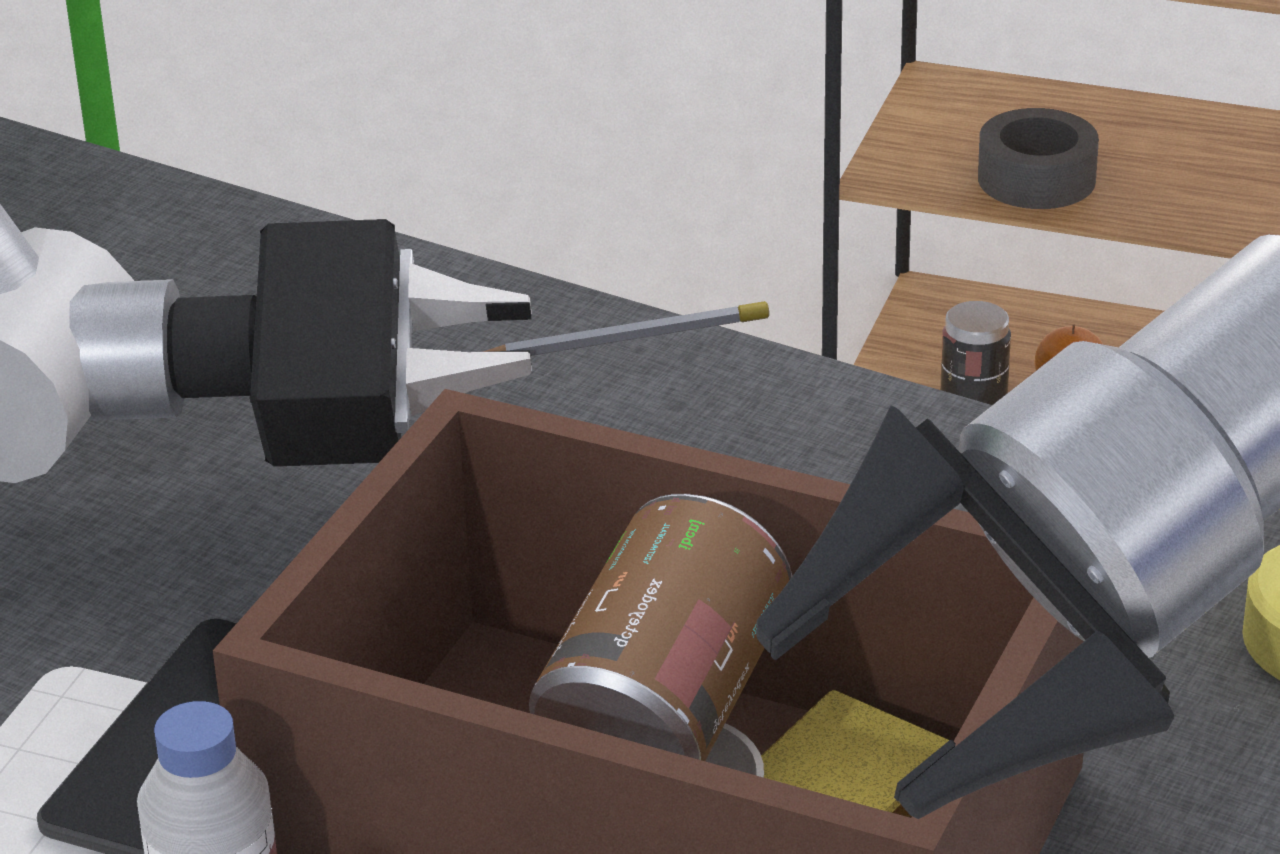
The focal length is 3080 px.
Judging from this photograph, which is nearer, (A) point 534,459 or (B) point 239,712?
(B) point 239,712

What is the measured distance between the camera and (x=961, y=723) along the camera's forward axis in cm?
132.2

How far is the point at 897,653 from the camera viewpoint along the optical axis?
1.316 meters

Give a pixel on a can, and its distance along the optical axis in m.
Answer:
[667,628], 1.216 m

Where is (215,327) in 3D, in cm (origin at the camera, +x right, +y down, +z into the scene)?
(-19.4, -4.6, 141.2)

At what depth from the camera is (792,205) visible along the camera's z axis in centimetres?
350.1

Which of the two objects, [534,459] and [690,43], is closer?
[534,459]

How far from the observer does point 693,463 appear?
1.310m

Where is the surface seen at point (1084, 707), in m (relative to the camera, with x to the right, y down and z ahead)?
(0.114, 0.072, 0.793)

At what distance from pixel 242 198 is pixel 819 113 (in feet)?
6.542

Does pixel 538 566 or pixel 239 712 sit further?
pixel 538 566

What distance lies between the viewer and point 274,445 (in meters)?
1.412

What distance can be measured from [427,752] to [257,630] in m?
0.088

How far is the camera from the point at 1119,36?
12.541ft

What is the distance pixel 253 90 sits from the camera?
147.99 inches

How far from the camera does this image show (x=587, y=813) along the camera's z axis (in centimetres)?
117.3

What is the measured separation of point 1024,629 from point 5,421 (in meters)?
0.486

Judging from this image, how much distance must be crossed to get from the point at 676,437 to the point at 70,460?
30.3 cm
